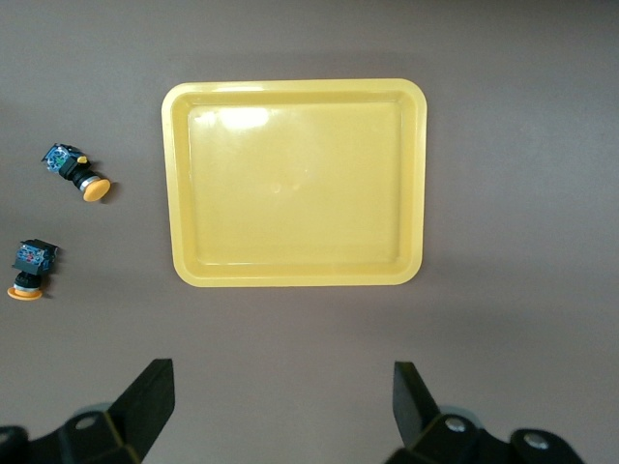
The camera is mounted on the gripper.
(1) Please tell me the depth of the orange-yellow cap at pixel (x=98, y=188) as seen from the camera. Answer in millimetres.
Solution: 492mm
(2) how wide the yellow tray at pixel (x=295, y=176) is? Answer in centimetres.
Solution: 33.3cm
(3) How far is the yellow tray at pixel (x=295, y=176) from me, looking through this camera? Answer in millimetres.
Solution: 509mm
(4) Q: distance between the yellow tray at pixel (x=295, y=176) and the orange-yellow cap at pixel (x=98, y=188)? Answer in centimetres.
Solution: 26.2cm
